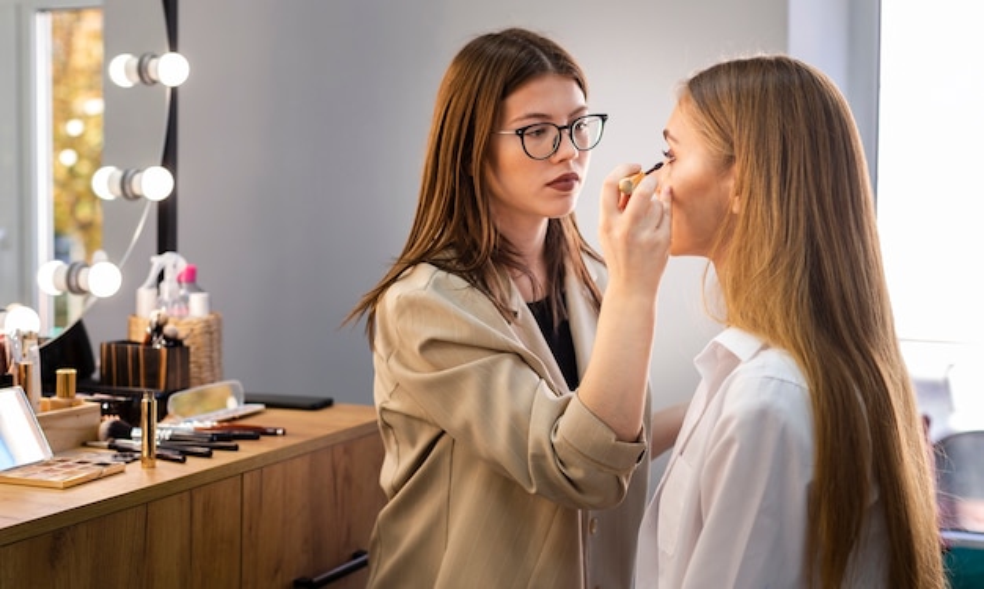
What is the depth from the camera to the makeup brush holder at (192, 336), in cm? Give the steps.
Edge pixels: (127, 336), (222, 336)
Actual size across the view ≈ 15.6 cm
Size in pixels = 222 - 127 = 95 px
Focal length ≈ 1170 px
Distance from the camera = focal length × actual size / size in pixels = 1170 × 15.6 / 95 = 192.1 cm
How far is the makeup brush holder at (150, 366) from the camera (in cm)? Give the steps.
Edge pixels: (100, 362), (190, 370)
Actual size across the view ≈ 14.2 cm
Size in pixels = √((190 - 100)² + (370 - 362)²) = 90 px
Distance from the camera = focal length × actual size / size in pixels = 1170 × 14.2 / 90 = 184.6 cm
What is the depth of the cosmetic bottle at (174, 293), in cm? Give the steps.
Edge pixels: (173, 262), (173, 316)
Actual size across the view ≈ 9.0 cm
Size in pixels = 316 - 262 = 54 px
Distance from the camera = focal length × actual size / size in pixels = 1170 × 9.0 / 54 = 195.0 cm
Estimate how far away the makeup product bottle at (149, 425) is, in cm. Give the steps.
Edge pixels: (148, 392), (148, 468)
Actual size across the view ≈ 9.6 cm
Size in pixels = 468 - 392 = 76 px
Distance from the camera = focal length × actual size / size in pixels = 1170 × 9.6 / 76 = 147.8 cm
